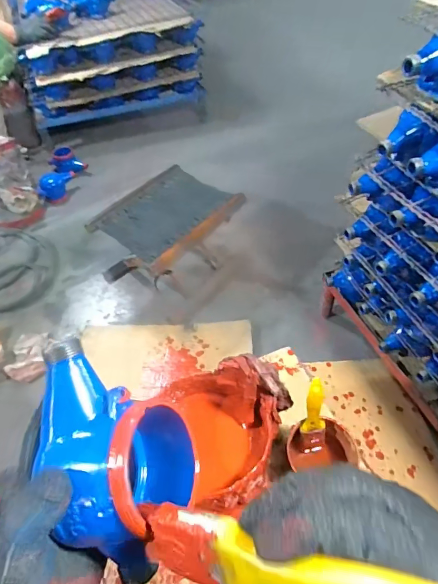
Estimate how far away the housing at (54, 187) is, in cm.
144.7
